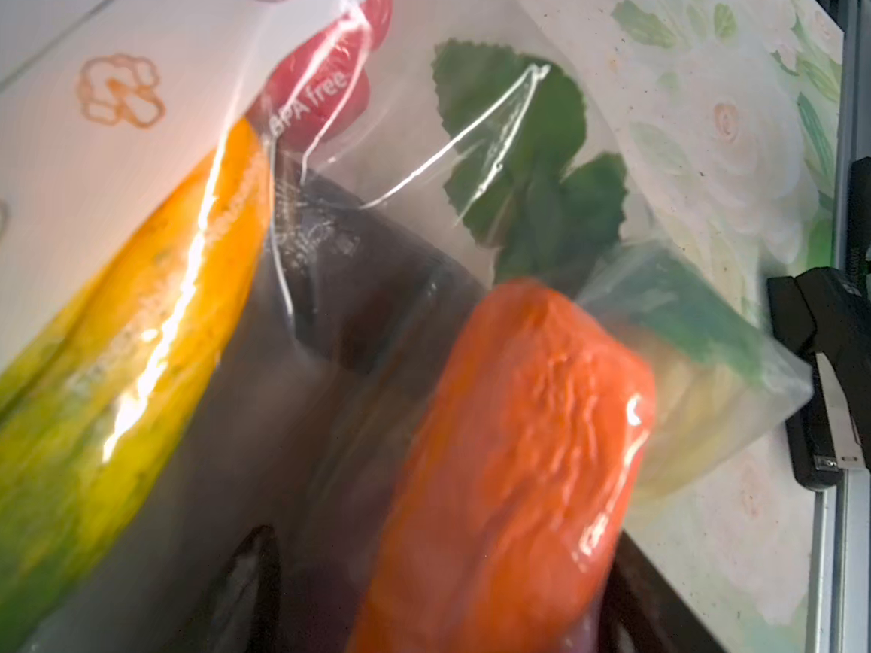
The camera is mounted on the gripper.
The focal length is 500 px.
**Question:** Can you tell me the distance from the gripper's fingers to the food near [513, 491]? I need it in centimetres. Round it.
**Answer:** 3 centimetres

